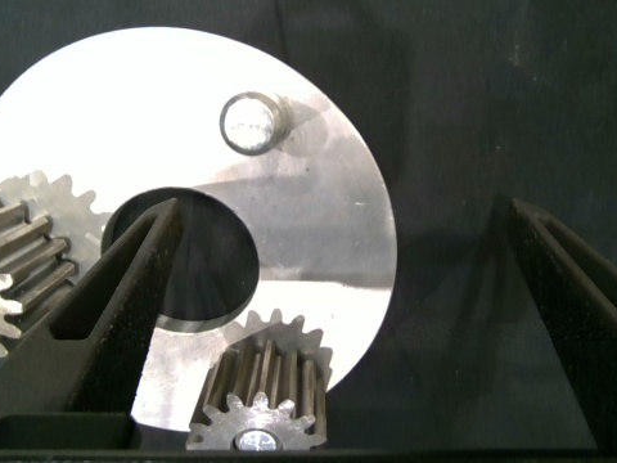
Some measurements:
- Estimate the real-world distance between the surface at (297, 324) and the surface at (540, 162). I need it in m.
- 0.093m.
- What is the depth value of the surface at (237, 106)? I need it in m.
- 0.114m.
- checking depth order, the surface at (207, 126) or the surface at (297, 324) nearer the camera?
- The surface at (207, 126).
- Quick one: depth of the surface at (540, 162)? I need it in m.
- 0.131m.
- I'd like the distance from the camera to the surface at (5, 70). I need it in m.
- 0.123m.
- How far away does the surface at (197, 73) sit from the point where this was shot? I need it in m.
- 0.115m.
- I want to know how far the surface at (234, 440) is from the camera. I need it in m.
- 0.119m.
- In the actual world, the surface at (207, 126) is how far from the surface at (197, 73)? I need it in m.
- 0.014m.
